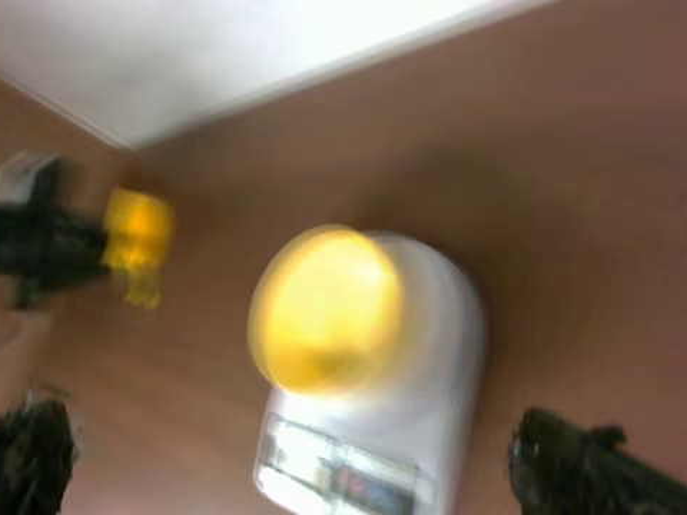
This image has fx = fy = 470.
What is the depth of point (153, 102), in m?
0.825
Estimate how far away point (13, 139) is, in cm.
88.7
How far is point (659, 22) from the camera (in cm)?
33.3
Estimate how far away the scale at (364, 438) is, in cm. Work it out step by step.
Actual span ≈ 15.0 cm
Edges: (261, 367), (480, 375)
Span in pixels = √((480 - 261)² + (375 - 367)²) = 219 px
Depth = focal length × actual span / span in pixels = 470 × 15.0 / 219 = 32.2 cm
